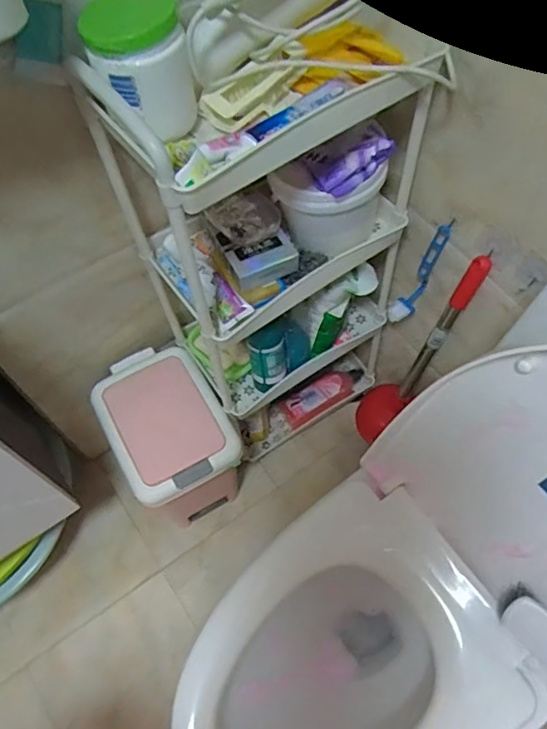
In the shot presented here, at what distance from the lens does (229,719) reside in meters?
0.773

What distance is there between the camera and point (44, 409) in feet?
3.429

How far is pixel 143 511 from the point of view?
1.203 metres

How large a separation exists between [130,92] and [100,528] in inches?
36.93

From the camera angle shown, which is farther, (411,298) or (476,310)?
(411,298)

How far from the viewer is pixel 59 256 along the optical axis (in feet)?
2.545

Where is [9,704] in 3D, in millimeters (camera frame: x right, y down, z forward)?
(-495, 639, 1038)

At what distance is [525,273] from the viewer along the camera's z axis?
727 millimetres

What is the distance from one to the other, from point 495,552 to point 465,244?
429mm

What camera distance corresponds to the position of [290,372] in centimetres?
101.2

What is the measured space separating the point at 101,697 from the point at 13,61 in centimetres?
106.1

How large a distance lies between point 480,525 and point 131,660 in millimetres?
748

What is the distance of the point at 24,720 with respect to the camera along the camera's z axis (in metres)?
1.026

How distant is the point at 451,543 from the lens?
77.6 cm

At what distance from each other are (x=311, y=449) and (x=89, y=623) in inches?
22.86

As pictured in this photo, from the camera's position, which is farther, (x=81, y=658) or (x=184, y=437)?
(x=81, y=658)

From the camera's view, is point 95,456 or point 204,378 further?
point 95,456

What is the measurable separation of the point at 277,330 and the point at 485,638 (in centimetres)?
53.0

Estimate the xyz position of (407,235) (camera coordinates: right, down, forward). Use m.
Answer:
(0.217, -0.209, 0.895)

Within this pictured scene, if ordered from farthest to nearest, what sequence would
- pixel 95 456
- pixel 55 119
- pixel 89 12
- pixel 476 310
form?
pixel 95 456
pixel 476 310
pixel 55 119
pixel 89 12

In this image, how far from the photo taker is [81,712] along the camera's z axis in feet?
3.398

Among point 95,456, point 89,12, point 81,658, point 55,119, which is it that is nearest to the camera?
point 89,12

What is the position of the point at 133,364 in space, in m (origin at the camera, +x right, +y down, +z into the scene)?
(-0.255, 0.001, 1.008)
